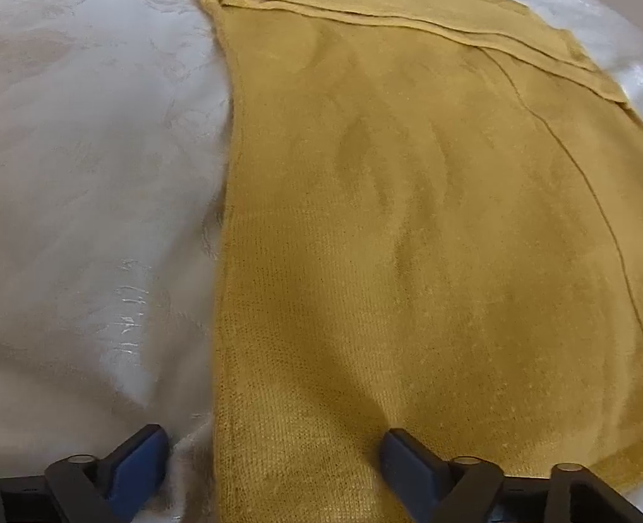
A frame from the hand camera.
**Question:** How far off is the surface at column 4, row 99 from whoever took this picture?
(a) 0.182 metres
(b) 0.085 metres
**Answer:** (a) 0.182 metres

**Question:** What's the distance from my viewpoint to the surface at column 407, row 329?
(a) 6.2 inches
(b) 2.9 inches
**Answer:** (a) 6.2 inches

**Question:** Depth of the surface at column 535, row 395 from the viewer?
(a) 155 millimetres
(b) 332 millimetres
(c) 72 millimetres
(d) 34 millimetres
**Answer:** (a) 155 millimetres

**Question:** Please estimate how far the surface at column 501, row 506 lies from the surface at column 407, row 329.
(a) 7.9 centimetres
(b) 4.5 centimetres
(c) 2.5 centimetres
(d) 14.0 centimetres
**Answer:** (a) 7.9 centimetres

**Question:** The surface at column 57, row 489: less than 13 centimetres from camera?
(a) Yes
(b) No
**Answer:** (a) Yes

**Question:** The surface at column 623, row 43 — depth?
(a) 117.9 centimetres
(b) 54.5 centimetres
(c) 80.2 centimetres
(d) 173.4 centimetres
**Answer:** (b) 54.5 centimetres

